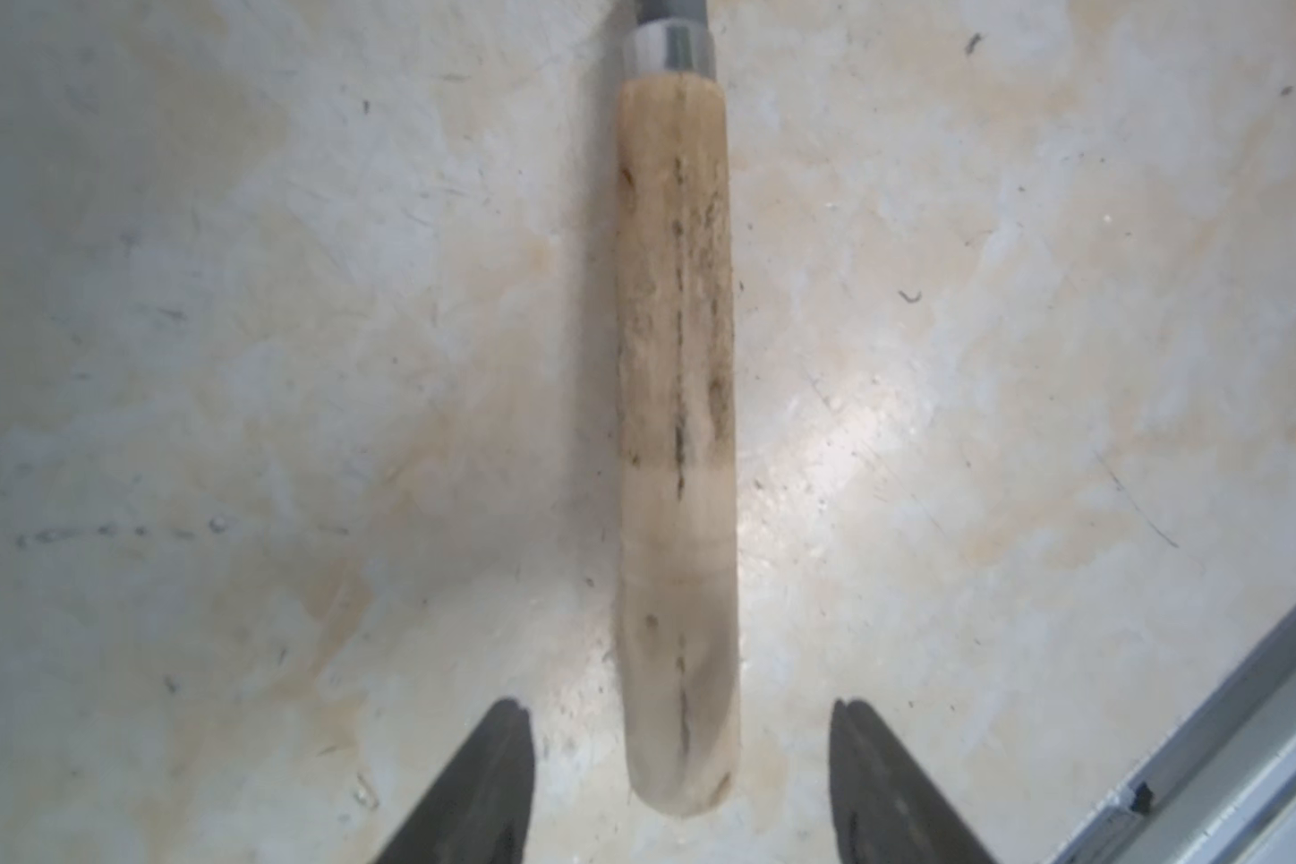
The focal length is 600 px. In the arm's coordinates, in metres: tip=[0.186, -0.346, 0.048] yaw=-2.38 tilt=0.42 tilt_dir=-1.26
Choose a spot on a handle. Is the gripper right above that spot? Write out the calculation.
Handle: at (676, 235)
Spot straight below the gripper: (648, 665)
Offset right in the picture: about 0.005 m
Offset up in the picture: about 0.073 m
Picture right, in the arm's axes = (cos(yaw), sin(yaw)) = (cos(-2.38), sin(-2.38)) = (-0.724, -0.690)
Picture up, in the arm's axes = (-sin(yaw), cos(yaw)) = (0.690, -0.724)
Move = offset right * picture right + offset up * picture up = 0.005 * (-0.724, -0.690) + 0.073 * (0.690, -0.724) = (0.047, -0.056) m
Target = tip + move = (0.186, -0.346) + (0.047, -0.056) = (0.233, -0.402) m
Distance to move = sqrt(0.047^2 + (-0.056)^2) = 0.073 m
Lined up (within 0.02 m)? 0.073 >= 0.02, so no
